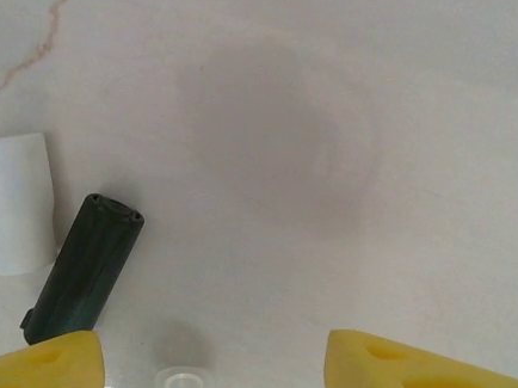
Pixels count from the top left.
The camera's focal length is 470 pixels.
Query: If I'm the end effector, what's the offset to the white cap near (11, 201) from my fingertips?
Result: Looks like 1.8 in left, 0.9 in up and 0.9 in forward.
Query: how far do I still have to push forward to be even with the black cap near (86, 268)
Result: Still 0.7 in.
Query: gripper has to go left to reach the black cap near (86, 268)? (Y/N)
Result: Y
